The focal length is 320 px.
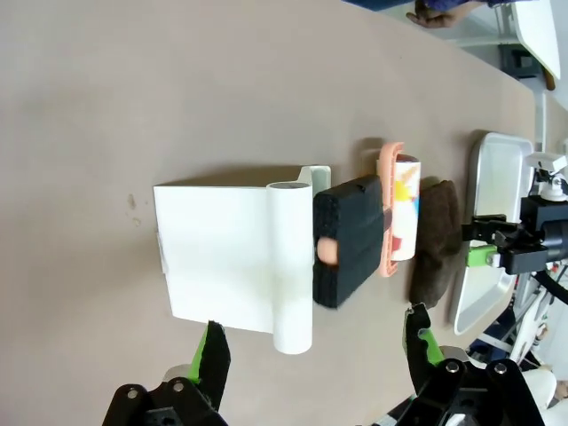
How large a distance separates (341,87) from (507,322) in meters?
2.291

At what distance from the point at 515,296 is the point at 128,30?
214.3cm

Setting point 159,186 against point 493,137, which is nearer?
point 159,186

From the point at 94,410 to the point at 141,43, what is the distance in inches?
11.74

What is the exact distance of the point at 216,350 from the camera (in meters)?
0.116

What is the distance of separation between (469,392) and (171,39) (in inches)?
9.95

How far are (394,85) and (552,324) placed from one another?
3631 mm

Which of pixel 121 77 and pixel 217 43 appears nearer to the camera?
pixel 121 77

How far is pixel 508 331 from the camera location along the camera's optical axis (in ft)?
5.605

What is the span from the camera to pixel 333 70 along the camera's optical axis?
270mm

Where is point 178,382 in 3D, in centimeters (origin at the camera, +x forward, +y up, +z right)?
(8.9, -5.2, -3.3)

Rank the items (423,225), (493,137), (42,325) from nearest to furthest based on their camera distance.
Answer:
(42,325)
(423,225)
(493,137)

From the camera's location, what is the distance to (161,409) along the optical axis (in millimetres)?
81

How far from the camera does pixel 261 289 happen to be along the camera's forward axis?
204 millimetres

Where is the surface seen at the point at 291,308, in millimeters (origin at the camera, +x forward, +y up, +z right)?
(189, -54, 5)

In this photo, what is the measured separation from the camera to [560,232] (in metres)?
0.298

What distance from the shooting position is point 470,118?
0.420 metres

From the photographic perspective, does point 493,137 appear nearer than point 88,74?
No

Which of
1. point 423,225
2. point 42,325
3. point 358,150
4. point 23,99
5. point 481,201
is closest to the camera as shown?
point 23,99

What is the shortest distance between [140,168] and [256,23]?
14.3 cm

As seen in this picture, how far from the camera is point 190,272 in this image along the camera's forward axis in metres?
0.219

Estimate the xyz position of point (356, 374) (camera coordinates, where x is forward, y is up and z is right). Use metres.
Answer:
(0.390, -0.211, 0.097)

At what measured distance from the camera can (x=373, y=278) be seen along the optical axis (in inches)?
14.09
